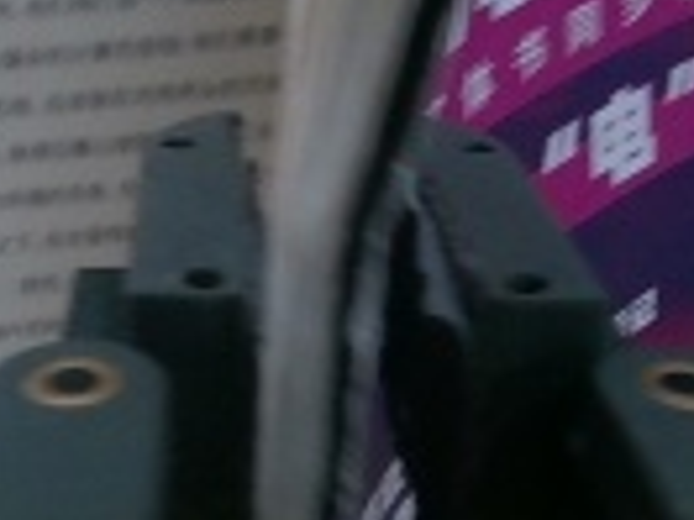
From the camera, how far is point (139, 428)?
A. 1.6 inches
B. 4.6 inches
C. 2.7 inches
C.
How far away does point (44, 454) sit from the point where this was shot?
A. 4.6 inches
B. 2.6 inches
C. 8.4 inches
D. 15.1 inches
B.
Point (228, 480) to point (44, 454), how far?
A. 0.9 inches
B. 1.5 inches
A.
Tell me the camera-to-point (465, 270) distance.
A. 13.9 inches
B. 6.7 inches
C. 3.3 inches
C.
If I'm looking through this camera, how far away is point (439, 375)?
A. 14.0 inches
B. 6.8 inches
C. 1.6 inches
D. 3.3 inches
D.
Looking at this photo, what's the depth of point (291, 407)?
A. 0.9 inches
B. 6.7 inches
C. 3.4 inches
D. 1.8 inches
C.
